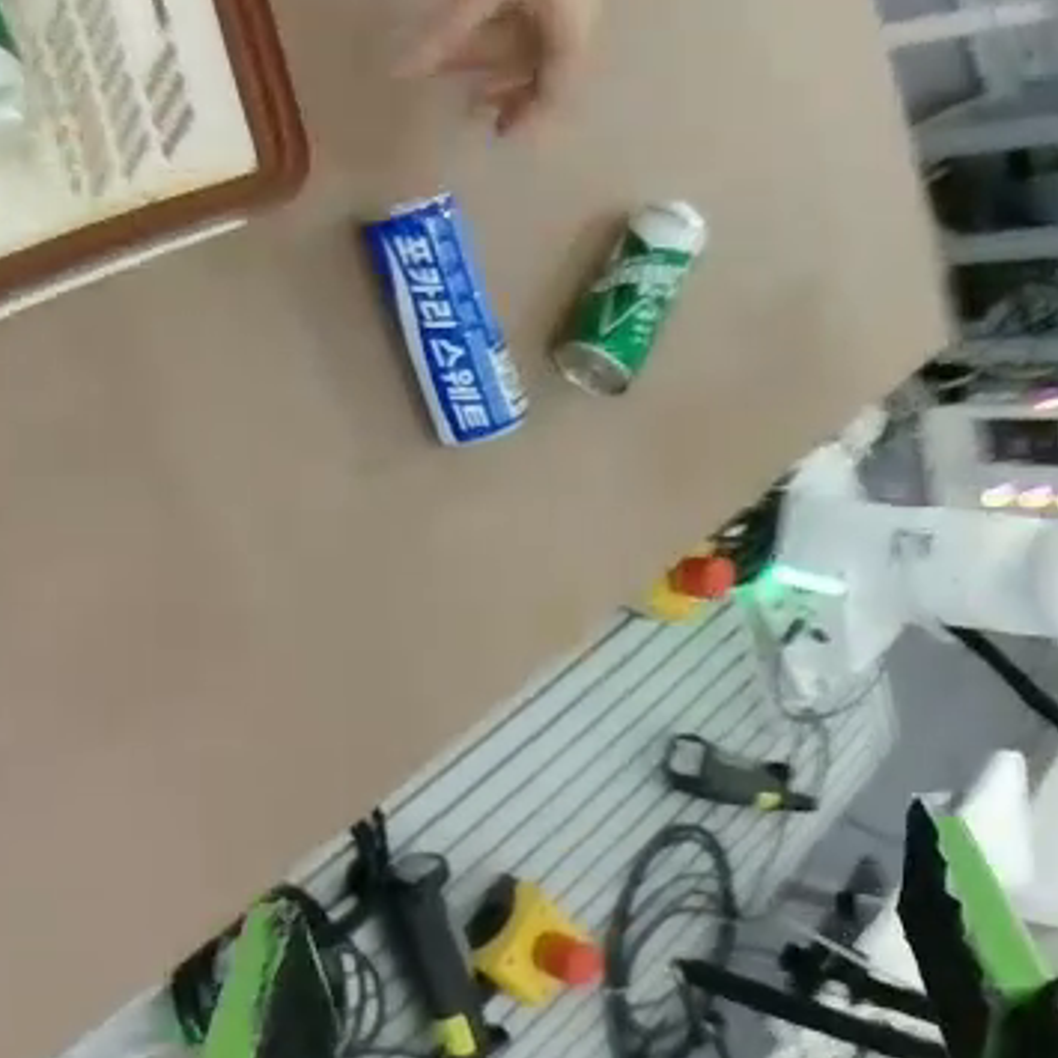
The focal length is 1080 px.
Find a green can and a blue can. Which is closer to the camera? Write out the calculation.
Green can: at (624, 293), depth ≈ 64.6 cm
Blue can: at (448, 320), depth ≈ 55.5 cm
Depths: 55.5 < 64.6
Closer: blue can
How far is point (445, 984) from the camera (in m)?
0.783
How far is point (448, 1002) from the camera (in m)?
0.788
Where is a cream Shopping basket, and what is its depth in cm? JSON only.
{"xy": [222, 49], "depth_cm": 29.6}
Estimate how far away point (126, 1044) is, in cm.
60.6
